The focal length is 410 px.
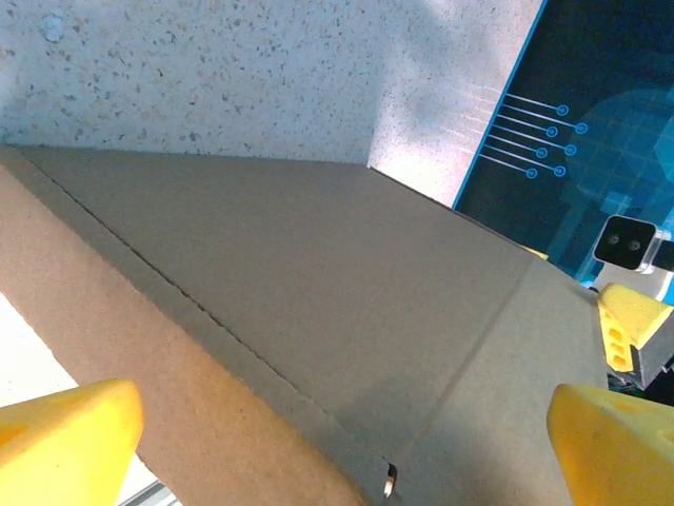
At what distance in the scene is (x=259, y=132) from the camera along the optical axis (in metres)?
0.241

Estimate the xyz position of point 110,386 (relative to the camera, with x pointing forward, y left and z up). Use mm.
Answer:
(84, 47, -28)

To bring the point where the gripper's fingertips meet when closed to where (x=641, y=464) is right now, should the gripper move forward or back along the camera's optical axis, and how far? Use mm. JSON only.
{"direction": "back", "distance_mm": 28}

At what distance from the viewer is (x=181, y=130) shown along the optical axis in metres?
0.196

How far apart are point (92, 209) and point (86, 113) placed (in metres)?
0.056

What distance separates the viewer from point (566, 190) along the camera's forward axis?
2.273ft

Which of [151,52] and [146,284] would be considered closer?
[146,284]

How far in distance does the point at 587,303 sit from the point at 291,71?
0.228 m

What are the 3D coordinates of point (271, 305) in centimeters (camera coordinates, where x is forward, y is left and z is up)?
(11.9, 1.9, -1.5)

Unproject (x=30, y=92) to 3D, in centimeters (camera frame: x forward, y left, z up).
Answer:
(13.9, 10.5, 5.5)

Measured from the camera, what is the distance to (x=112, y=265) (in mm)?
106

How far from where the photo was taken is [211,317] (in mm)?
103

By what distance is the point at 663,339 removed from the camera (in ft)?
0.855

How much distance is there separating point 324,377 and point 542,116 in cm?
74.7

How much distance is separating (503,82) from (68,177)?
66.6 centimetres

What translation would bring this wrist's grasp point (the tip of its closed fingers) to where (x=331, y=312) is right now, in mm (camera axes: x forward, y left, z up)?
(35, 3, 15)

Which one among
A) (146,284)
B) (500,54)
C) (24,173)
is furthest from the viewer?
(500,54)

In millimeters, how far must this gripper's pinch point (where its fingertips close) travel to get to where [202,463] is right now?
39

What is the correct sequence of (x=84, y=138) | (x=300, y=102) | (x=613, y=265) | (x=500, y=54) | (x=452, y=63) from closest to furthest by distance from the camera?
(x=84, y=138), (x=300, y=102), (x=613, y=265), (x=452, y=63), (x=500, y=54)

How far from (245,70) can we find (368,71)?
0.125 meters

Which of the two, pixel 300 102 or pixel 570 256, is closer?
pixel 300 102

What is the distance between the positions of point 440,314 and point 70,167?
0.145 m

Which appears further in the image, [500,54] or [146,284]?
[500,54]

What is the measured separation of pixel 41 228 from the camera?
121 mm

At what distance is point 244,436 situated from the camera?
0.292 ft

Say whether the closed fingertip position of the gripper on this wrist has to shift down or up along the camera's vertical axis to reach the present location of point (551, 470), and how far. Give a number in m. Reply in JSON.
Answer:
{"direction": "down", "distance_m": 0.023}

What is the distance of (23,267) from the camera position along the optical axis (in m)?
0.135
